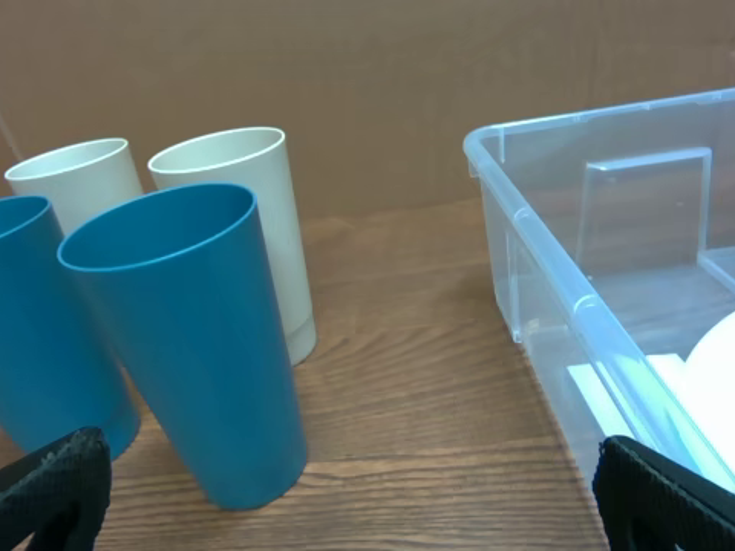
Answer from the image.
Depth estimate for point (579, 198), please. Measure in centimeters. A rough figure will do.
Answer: 39 cm.
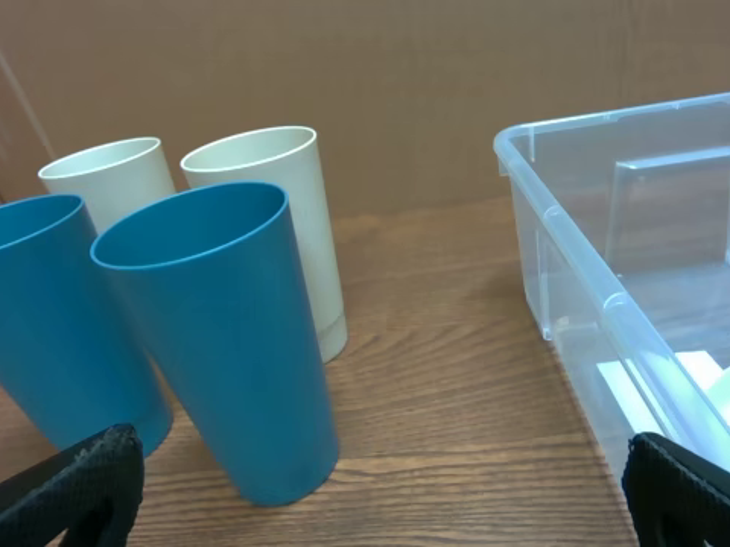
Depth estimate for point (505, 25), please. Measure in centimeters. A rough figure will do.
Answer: 51 cm.
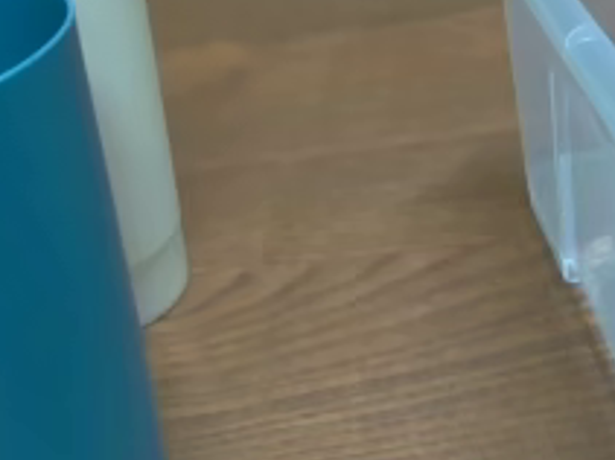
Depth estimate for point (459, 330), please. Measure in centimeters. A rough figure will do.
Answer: 36 cm.
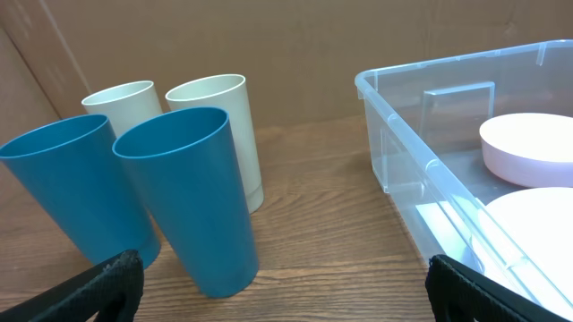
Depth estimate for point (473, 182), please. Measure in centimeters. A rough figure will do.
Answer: 36 cm.
